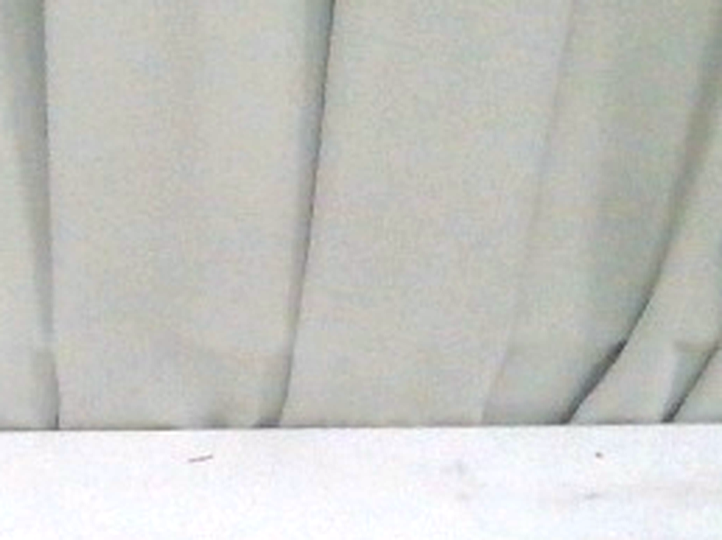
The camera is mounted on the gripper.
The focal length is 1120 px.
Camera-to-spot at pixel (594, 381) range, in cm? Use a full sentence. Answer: The spot at pixel (594, 381) sits 62.9cm from the camera.
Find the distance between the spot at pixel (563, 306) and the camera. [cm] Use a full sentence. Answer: The range from the camera to the spot at pixel (563, 306) is 59.1cm.
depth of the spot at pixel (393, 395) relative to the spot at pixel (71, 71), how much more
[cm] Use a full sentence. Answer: The depth gap between the spot at pixel (71, 71) and the farther spot at pixel (393, 395) is 13.6cm.
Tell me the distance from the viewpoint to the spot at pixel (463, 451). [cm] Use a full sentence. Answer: The photo places the spot at pixel (463, 451) at a depth of 60.9cm.
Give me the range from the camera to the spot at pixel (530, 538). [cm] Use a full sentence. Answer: The depth at the spot at pixel (530, 538) is 54.5cm.
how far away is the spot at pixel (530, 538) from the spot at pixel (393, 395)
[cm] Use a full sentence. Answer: In the real scene, the spot at pixel (393, 395) and the spot at pixel (530, 538) are separated by 10.4cm, point to point.
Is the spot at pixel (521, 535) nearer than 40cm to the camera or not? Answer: no
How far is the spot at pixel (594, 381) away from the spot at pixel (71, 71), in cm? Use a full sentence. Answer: The vector from the spot at pixel (594, 381) to the spot at pixel (71, 71) has a length of 32.8cm.
